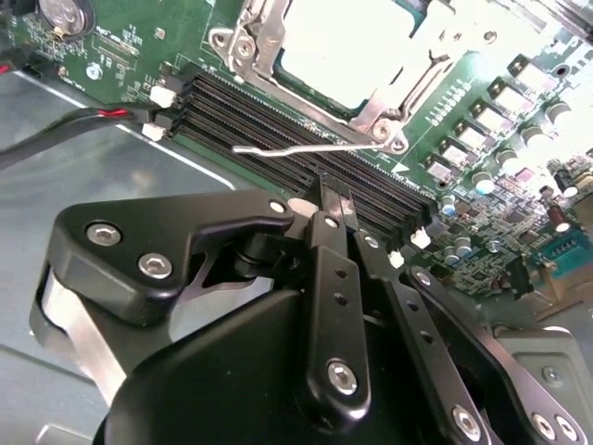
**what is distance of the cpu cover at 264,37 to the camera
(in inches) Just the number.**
5.8

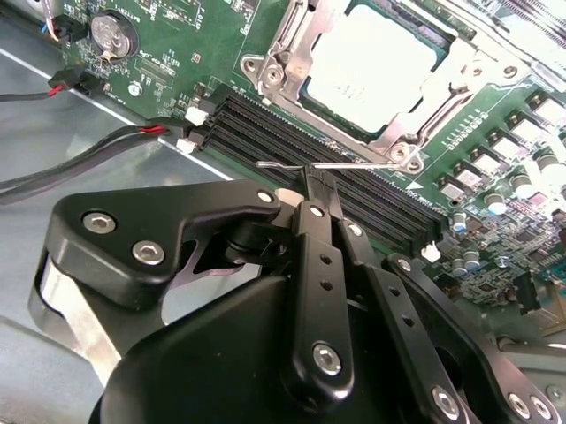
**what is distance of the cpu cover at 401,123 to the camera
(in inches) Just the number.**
6.1

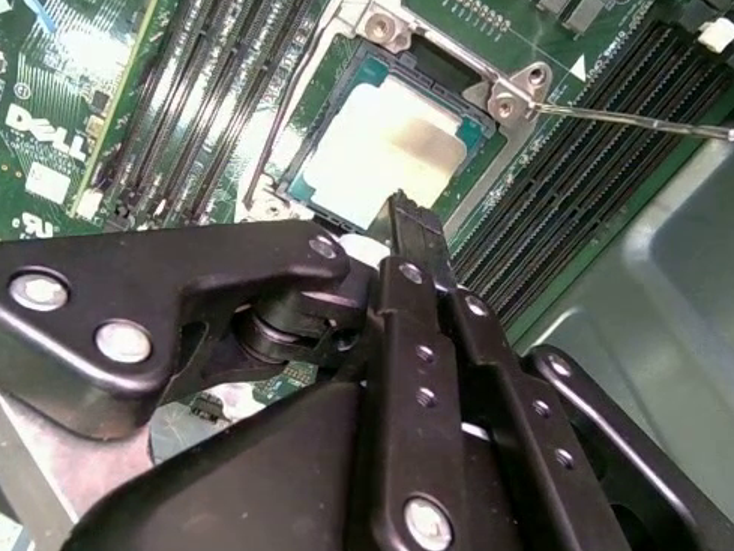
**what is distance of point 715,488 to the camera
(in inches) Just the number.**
5.8

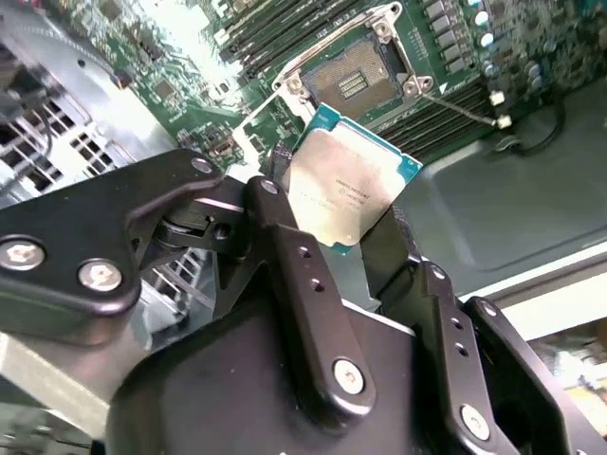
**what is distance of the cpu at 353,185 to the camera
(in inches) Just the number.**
5.7

